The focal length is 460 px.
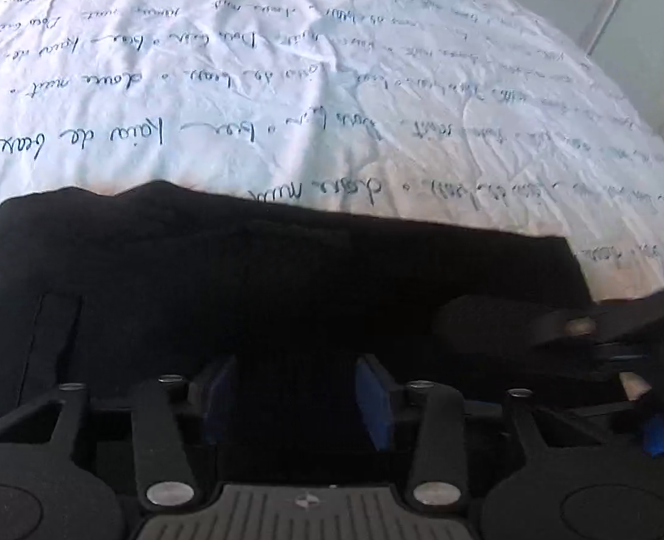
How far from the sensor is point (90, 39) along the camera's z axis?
1.057 feet

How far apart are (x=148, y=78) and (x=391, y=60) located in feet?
0.736

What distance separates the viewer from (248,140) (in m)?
0.288

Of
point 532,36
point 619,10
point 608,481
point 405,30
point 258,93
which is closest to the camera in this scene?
point 608,481

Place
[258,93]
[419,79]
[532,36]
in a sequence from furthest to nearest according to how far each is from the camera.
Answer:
[532,36], [419,79], [258,93]

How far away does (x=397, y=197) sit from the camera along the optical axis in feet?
0.962

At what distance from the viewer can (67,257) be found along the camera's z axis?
0.181 meters

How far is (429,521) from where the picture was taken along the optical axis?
2.21 inches

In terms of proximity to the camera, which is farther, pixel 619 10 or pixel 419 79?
pixel 619 10

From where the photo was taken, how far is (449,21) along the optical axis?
0.498 m

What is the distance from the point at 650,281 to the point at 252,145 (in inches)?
13.08

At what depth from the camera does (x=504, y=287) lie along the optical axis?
24.8 cm

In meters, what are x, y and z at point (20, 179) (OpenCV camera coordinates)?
(-0.190, -0.054, 0.226)

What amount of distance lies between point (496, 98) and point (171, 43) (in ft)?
1.015

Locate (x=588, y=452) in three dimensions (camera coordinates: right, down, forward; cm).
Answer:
(4.7, 3.3, 6.8)

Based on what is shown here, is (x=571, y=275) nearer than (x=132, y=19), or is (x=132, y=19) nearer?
(x=571, y=275)

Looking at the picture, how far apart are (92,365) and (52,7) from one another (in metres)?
0.415

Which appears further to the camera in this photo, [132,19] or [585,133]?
[585,133]

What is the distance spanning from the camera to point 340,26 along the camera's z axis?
418mm

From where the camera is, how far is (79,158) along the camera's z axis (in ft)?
0.805

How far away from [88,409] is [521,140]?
39.0cm

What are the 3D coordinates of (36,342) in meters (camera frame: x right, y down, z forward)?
(-0.116, 0.030, 0.150)

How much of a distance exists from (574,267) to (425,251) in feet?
0.391
